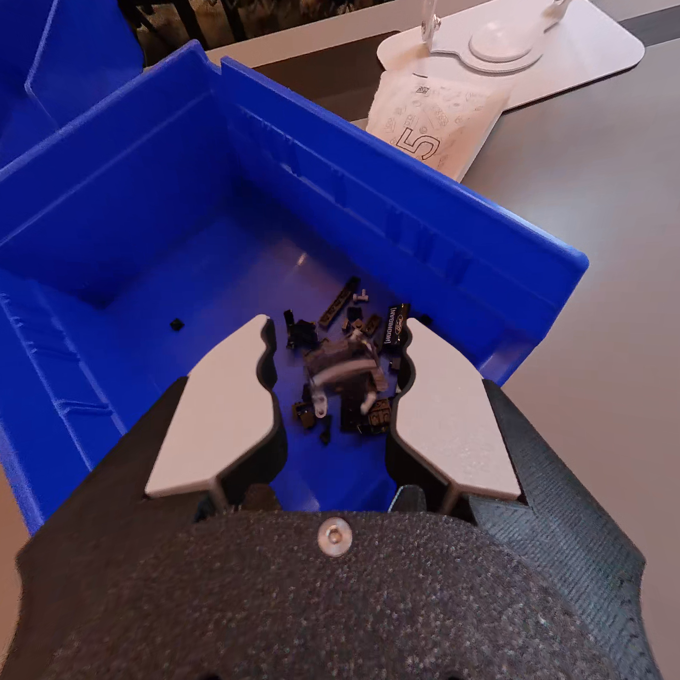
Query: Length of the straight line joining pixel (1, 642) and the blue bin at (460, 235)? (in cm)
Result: 36.8 cm
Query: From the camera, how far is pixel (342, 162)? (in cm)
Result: 16.9 cm
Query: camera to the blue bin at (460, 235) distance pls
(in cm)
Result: 14.2 cm
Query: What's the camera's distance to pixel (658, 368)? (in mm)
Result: 184 mm
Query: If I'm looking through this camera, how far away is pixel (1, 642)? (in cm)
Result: 18.0 cm
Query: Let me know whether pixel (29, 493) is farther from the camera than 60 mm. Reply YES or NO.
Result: YES
